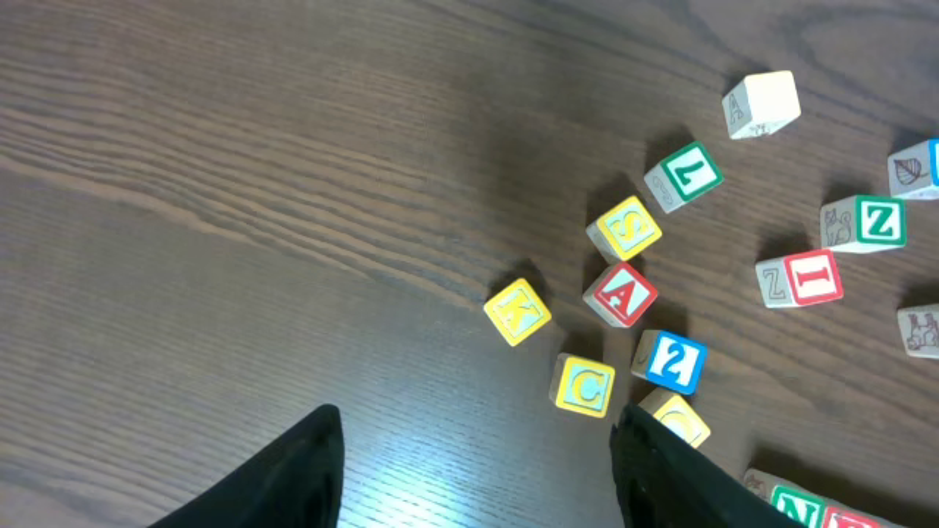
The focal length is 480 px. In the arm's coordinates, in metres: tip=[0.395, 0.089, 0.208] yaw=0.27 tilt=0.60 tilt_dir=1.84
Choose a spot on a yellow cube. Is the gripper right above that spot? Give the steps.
Yellow cube: pixel (517, 310)
Going straight down, the gripper lands at: (470, 364)
Offset right in the picture ≈ 0.027 m
Offset up in the picture ≈ 0.033 m
Picture right, in the arm's axes = (cos(yaw), sin(yaw)) = (cos(0.27), sin(0.27)) = (0.964, 0.267)
Picture up, in the arm's axes = (-sin(yaw), cos(yaw)) = (-0.267, 0.964)
Move = offset right × picture right + offset up × picture up = 0.027 × (0.964, 0.267) + 0.033 × (-0.267, 0.964) = (0.017, 0.039) m
Goal = tip + move = (0.395, 0.089) + (0.017, 0.039) = (0.412, 0.128) m
Length of the move = √(0.017² + 0.039²) = 0.043 m
Lined up (within 0.02 m)? 0.043 ≥ 0.02, so no
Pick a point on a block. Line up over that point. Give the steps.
Block: pixel (760, 101)
Going straight down, the gripper lands at: (470, 364)
Offset right in the picture ≈ 0.178 m
Offset up in the picture ≈ 0.162 m
Picture right, in the arm's axes = (cos(yaw), sin(yaw)) = (cos(0.27), sin(0.27)) = (0.964, 0.267)
Picture up, in the arm's axes = (-sin(yaw), cos(yaw)) = (-0.267, 0.964)
Move = offset right × picture right + offset up × picture up = 0.178 × (0.964, 0.267) + 0.162 × (-0.267, 0.964) = (0.128, 0.204) m
Goal = tip + move = (0.395, 0.089) + (0.128, 0.204) = (0.523, 0.293) m
Length of the move = √(0.128² + 0.204²) = 0.241 m
Lined up already (within 0.02 m)? 0.241 ≥ 0.02, so no
